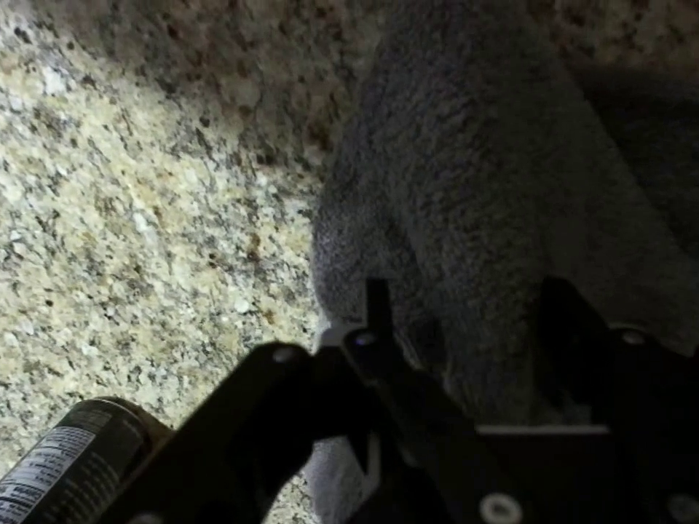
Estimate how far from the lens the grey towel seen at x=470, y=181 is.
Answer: Roughly 16.3 centimetres.
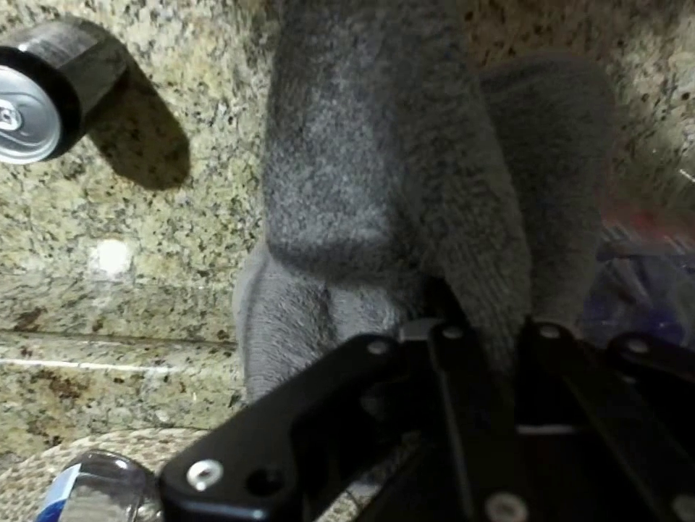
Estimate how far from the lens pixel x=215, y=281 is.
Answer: Roughly 51.5 centimetres.
